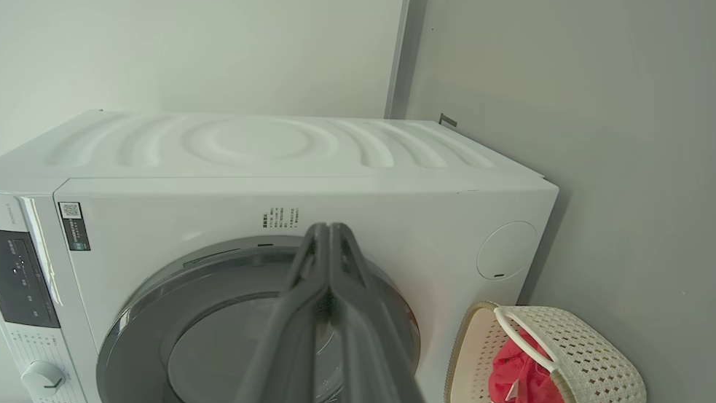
[request] Of the surface at (x=202, y=6) and the surface at (x=344, y=51), which is a longer way from the camera?
[reply] the surface at (x=344, y=51)
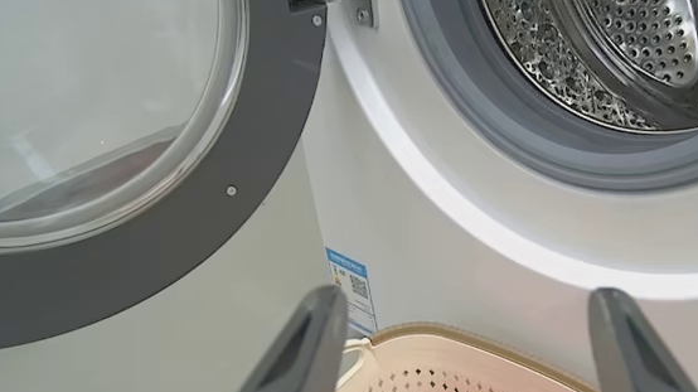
[request] Of the surface at (x=527, y=77) and the surface at (x=91, y=106), which is a longer way from the camera?
[reply] the surface at (x=527, y=77)
